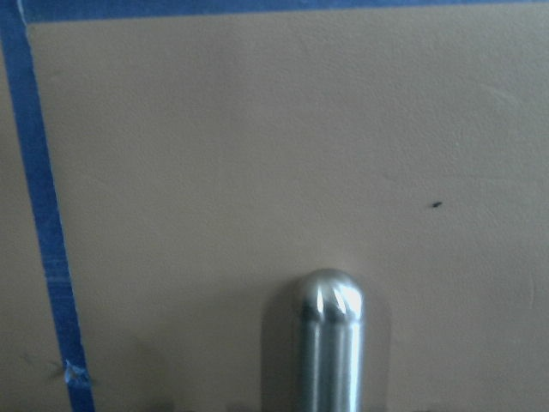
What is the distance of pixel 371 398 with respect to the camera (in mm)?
155

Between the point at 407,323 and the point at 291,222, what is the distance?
5.7 cm

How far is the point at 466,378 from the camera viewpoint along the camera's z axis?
0.497 ft

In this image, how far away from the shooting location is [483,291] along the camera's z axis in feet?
0.47

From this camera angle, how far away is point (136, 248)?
14.3 centimetres

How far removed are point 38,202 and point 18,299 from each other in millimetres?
40

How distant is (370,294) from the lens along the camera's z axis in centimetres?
14.4

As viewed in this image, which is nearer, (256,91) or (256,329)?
(256,91)

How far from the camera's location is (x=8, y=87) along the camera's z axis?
0.13m

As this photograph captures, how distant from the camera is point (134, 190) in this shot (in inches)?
5.41

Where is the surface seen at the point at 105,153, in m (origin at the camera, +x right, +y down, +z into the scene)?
(-0.057, -0.019, 0.134)

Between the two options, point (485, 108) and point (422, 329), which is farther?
point (422, 329)

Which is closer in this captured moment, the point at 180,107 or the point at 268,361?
the point at 180,107

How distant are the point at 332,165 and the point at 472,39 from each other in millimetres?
57

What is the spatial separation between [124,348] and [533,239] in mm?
154

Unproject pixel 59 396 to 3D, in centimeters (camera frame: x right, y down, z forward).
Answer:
(-8.7, 7.6, 16.0)

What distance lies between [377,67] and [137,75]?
0.250ft

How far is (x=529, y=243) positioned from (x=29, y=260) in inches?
7.00

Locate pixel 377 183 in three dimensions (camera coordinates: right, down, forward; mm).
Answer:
(34, -8, 134)

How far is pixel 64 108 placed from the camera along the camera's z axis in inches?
5.16

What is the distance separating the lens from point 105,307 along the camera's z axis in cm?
14.9
